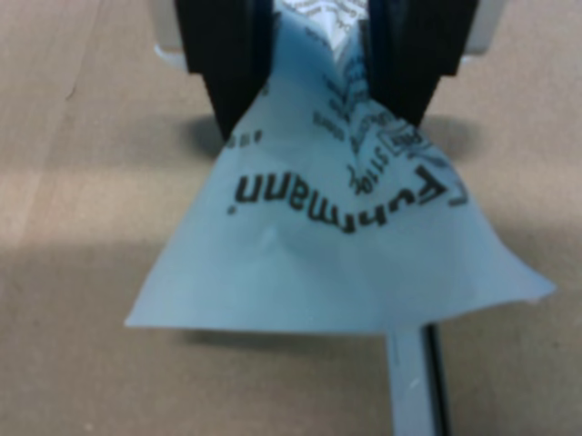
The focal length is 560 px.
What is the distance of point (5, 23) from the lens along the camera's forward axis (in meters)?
0.16

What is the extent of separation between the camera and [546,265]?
0.361ft

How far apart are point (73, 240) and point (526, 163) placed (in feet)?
0.32

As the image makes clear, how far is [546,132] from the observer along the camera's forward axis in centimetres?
12.7

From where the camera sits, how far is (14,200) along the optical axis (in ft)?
0.41

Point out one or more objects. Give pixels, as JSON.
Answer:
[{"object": "cotton packet", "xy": [336, 237]}]

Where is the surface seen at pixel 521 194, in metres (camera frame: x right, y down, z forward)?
(0.048, -0.005, 0.119)

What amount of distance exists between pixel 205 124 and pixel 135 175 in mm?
21

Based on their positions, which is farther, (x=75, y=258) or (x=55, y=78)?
(x=55, y=78)

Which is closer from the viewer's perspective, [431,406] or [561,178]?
[431,406]

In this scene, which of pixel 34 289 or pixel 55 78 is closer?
pixel 34 289

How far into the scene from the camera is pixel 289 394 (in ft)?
0.33

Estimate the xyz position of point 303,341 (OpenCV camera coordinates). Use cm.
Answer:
(0.2, 2.3, 10.5)

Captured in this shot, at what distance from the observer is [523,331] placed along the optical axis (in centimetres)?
10.3

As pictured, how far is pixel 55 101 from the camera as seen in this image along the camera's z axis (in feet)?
0.46

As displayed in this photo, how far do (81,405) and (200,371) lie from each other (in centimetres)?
2.1

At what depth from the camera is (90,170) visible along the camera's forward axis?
5.07 inches
